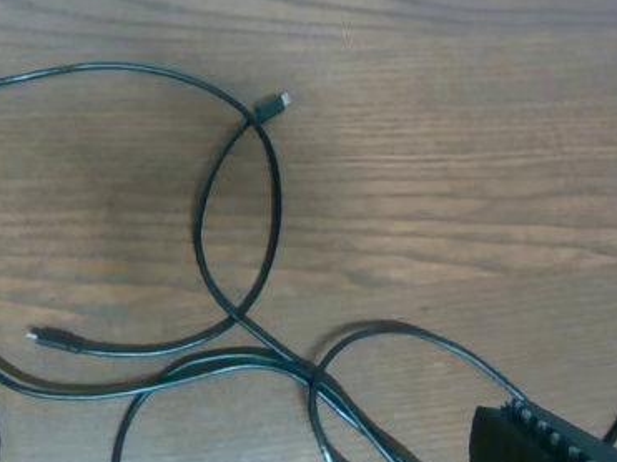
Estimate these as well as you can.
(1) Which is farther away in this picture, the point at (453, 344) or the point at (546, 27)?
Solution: It would be the point at (546, 27).
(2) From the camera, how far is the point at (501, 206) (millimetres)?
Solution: Close to 396 millimetres.
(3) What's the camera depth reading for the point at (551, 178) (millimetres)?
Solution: It's roughly 413 millimetres from the lens.
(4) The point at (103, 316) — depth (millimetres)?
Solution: It's about 310 millimetres away.
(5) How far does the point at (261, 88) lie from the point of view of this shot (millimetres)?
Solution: 382 millimetres, roughly.
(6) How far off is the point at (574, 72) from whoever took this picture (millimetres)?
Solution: It's roughly 449 millimetres from the lens.
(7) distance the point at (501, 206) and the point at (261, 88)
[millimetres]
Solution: It comes to 186 millimetres.
